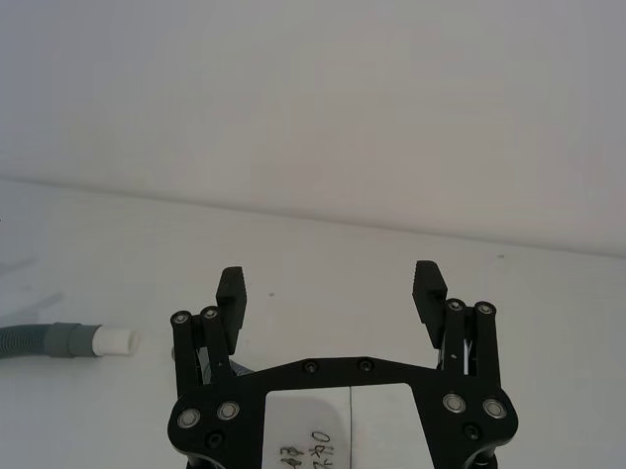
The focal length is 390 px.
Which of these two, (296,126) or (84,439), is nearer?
(84,439)

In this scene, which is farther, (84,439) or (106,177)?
(106,177)

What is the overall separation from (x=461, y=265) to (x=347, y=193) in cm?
16.0

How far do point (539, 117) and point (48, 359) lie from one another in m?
0.52

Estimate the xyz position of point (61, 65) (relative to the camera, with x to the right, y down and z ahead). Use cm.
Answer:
(-29.9, -20.1, 46.1)

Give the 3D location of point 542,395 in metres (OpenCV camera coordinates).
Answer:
(0.189, 0.133, 0.316)

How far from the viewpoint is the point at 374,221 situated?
0.50 meters

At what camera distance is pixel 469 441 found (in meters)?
0.10

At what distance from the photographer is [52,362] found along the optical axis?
0.34m

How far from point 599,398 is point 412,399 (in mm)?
310

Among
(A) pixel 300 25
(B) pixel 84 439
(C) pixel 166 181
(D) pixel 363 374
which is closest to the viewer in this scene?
(D) pixel 363 374

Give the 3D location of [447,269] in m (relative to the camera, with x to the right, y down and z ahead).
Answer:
(0.156, 0.041, 0.450)

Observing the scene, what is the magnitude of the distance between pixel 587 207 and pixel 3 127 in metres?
0.75

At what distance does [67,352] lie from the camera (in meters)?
0.32

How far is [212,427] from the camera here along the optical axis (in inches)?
3.95

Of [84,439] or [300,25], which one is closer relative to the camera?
[84,439]

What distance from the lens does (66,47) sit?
447 mm

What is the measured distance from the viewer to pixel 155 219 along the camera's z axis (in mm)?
525

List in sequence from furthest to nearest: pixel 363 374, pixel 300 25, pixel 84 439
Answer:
1. pixel 300 25
2. pixel 84 439
3. pixel 363 374

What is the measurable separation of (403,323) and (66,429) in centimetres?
29.6

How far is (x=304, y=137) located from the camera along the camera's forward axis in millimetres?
451

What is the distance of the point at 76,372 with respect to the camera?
1.084 ft

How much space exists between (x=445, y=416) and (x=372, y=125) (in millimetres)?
365
